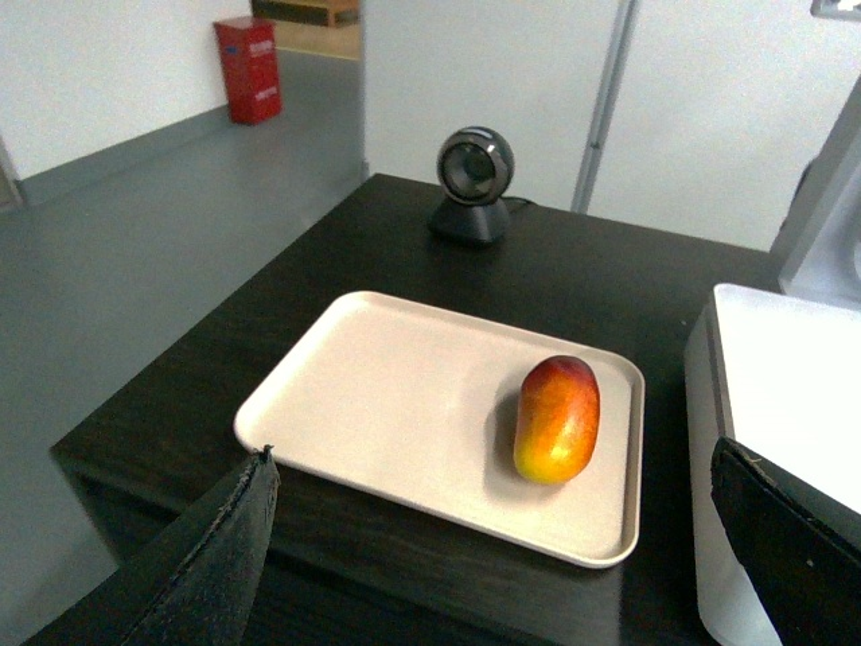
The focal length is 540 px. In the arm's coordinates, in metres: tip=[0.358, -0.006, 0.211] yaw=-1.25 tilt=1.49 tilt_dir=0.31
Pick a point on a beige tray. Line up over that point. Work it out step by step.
Beige tray: at (392, 390)
Where the gripper would land: below the picture
Error right in the picture ≈ -0.027 m
Error up in the picture ≈ 0.279 m
Picture right, in the arm's axes = (cos(yaw), sin(yaw)) = (cos(-1.25), sin(-1.25)) = (0.315, -0.949)
Picture up, in the arm's axes = (-sin(yaw), cos(yaw)) = (0.949, 0.315)
Move = error right × picture right + error up × picture up = -0.027 × (0.315, -0.949) + 0.279 × (0.949, 0.315) = (0.256, 0.114) m
Target = tip + move = (0.358, -0.006) + (0.256, 0.114) = (0.614, 0.108) m
Length of the move = √(0.256² + 0.114²) = 0.280 m
Lined up already (within 0.02 m)? 0.280 ≥ 0.02, so no
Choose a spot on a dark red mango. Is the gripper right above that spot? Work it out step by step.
Dark red mango: at (558, 419)
Where the gripper would land: below the picture
Error right in the picture ≈ 0.091 m
Error up in the picture ≈ 0.204 m
Picture right, in the arm's axes = (cos(yaw), sin(yaw)) = (cos(-1.25), sin(-1.25)) = (0.315, -0.949)
Picture up, in the arm's axes = (-sin(yaw), cos(yaw)) = (0.949, 0.315)
Move = error right × picture right + error up × picture up = 0.091 × (0.315, -0.949) + 0.204 × (0.949, 0.315) = (0.222, -0.022) m
Target = tip + move = (0.358, -0.006) + (0.222, -0.022) = (0.580, -0.028) m
Length of the move = √(0.222² + (-0.022)²) = 0.223 m
Lined up (within 0.02 m)? 0.223 ≥ 0.02, so no
